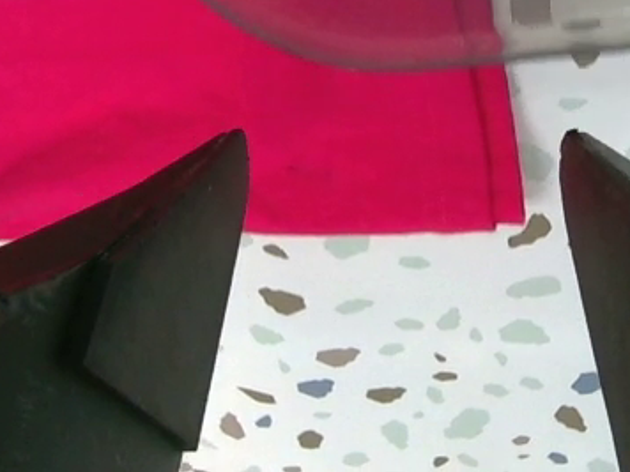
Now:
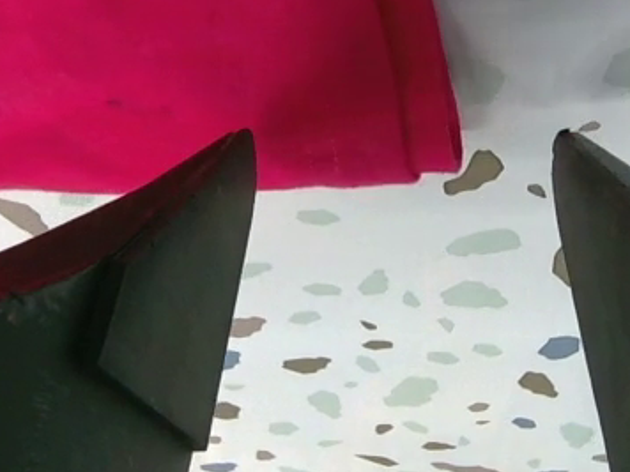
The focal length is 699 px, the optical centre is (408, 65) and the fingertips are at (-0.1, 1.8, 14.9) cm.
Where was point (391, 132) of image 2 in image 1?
[481, 193]
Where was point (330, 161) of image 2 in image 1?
[436, 212]
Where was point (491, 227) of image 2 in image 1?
[540, 274]
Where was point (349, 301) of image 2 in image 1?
[428, 335]
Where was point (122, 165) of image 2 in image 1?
[287, 217]
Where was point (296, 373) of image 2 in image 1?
[376, 403]
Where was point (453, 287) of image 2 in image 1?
[509, 324]
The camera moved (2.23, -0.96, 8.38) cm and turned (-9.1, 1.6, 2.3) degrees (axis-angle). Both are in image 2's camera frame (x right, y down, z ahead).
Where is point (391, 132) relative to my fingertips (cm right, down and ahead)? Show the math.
Same point in image 1: (481, 193)
Lens distortion: small
Without the rotation = (481, 193) rotated by (9.1, -1.6, -2.3) degrees = (463, 78)
Parallax in x = 463 - 391 = 72 px
Pixels from centre = 463 - 408 = 55 px
Depth = (focal length · move right - pixels from centre · move ahead) / parallax = (699 · 2.23 - 55 · 8.38) / 72 = (1558.77 - 460.9) / 72 = 1097.87 / 72 = 15.2 cm
Right of the camera = (x - centre x) · depth / focal length = (391 - 408) · 15.2 / 699 = -0.4 cm
Down from the camera = (y - centre y) · depth / focal length = (132 - 65) · 15.2 / 699 = 1.5 cm
From the fingertips = (right, down, depth) - fingertips = (-0.4, 1.5, 15.2) - (-0.1, 1.8, 14.9) = (-0.3, -0.3, 0.3) cm
Between the fingers? yes
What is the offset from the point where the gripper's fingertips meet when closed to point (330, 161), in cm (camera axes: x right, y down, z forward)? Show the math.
Same point in image 1: (436, 212)
Lens distortion: small
Without the rotation = (436, 212) rotated by (9.1, -1.6, -2.3) degrees = (420, 98)
Parallax in x = 420 - 330 = 90 px
Pixels from centre = 420 - 408 = 12 px
Depth = (focal length · move right - pixels from centre · move ahead) / parallax = (699 · 2.23 - 12 · 8.38) / 90 = (1558.77 - 100.56) / 90 = 1458.21 / 90 = 16.2 cm
Right of the camera = (x - centre x) · depth / focal length = (330 - 408) · 16.2 / 699 = -1.8 cm
Down from the camera = (y - centre y) · depth / focal length = (161 - 65) · 16.2 / 699 = 2.2 cm
From the fingertips = (right, down, depth) - fingertips = (-1.8, 2.2, 16.2) - (-0.1, 1.8, 14.9) = (-1.7, 0.4, 1.3) cm
Between the fingers? maybe
